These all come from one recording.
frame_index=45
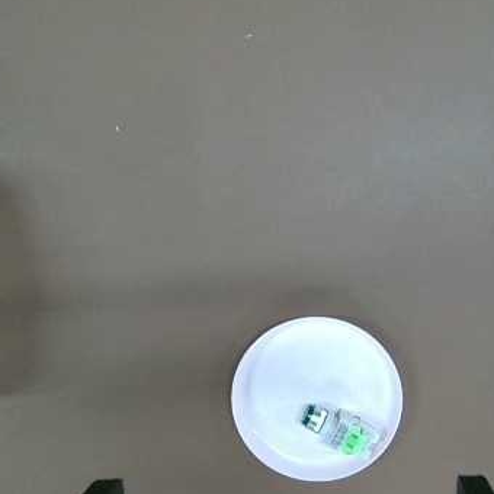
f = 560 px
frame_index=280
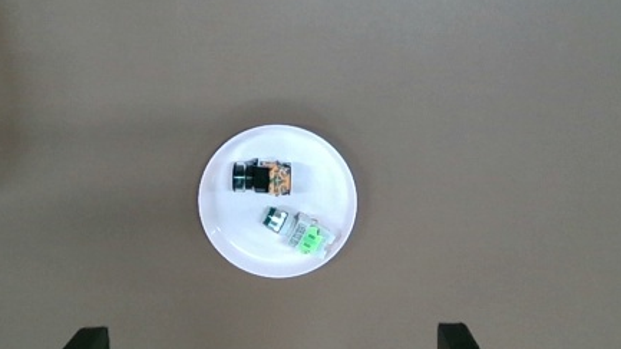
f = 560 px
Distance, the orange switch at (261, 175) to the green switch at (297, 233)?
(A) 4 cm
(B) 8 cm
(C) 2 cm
(B)
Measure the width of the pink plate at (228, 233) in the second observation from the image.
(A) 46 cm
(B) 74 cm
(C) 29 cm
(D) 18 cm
(D)
